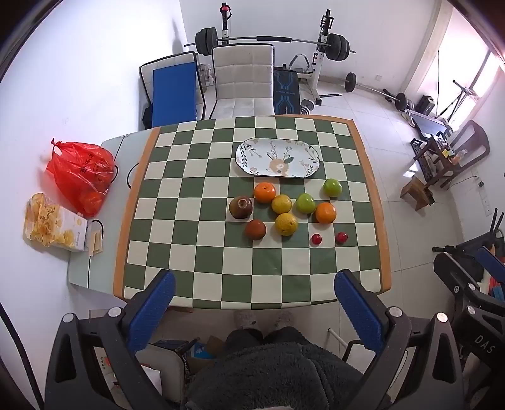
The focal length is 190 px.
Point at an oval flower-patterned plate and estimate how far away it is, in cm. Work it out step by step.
Location: (265, 157)
Edges: (235, 155), (319, 159)
Size in pixels = √((319 - 235)² + (159 - 155)²) = 84 px
Physical size ≈ 27.9 cm
Distance = focal length × physical size / size in pixels = 190 × 27.9 / 84 = 63.1 cm
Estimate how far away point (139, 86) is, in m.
0.930
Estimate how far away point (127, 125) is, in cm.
91.0
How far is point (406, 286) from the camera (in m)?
1.099
